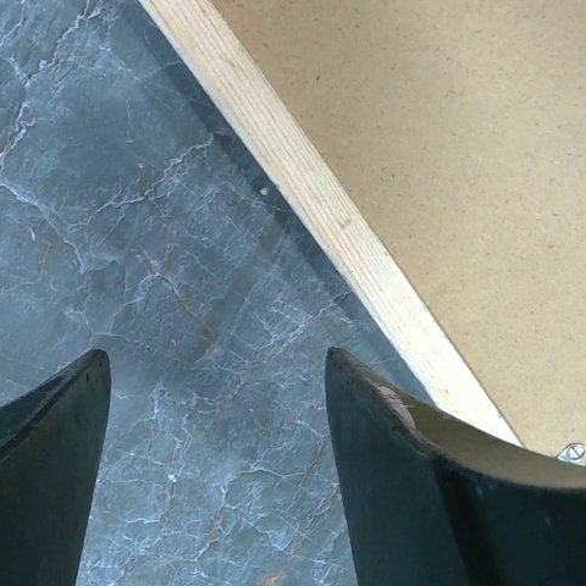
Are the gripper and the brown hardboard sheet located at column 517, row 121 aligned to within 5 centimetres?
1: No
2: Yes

1

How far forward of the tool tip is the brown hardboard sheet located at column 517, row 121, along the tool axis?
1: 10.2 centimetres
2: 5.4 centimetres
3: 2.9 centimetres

2

